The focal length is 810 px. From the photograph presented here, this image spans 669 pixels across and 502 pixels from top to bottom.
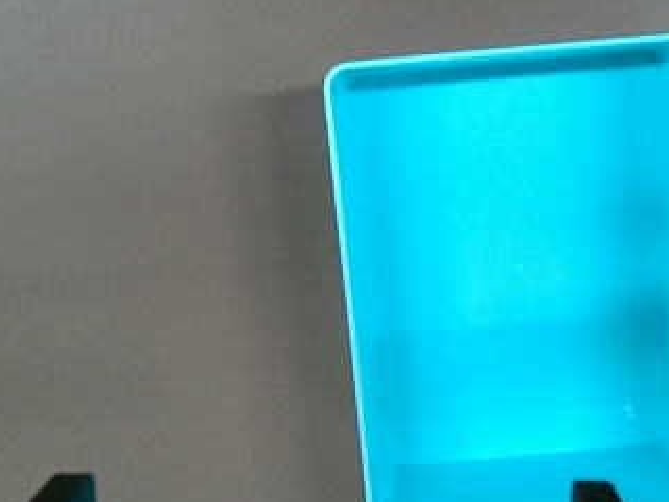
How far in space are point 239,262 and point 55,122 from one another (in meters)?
0.16

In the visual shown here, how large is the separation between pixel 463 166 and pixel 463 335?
128 mm

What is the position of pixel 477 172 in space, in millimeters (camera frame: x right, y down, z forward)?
(104, -57, 577)

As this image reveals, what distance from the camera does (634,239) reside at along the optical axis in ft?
1.91

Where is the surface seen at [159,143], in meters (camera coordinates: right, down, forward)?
(-0.124, -0.078, 0.585)

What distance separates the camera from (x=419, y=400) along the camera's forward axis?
0.62m

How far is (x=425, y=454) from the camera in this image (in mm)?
631

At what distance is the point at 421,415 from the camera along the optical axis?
62.3 centimetres

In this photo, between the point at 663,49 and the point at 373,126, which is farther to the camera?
the point at 373,126

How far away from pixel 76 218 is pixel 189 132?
0.10m

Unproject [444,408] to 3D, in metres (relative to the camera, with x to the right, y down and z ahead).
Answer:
(0.085, 0.120, 0.622)

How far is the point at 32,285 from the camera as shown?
24.18 inches

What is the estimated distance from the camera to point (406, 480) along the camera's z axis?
0.61 m

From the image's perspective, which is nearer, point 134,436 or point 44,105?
point 44,105

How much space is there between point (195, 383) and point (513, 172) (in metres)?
0.28

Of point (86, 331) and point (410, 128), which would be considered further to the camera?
point (86, 331)

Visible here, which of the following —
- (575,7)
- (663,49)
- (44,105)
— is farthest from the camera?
(44,105)

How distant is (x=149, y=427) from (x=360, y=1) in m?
0.35

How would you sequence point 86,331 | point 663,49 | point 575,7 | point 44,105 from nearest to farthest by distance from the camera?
point 663,49
point 575,7
point 44,105
point 86,331

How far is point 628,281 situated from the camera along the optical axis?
23.22 inches

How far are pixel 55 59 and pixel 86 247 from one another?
13.6 cm

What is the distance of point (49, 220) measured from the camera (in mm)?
602

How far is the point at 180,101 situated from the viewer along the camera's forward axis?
0.58 m
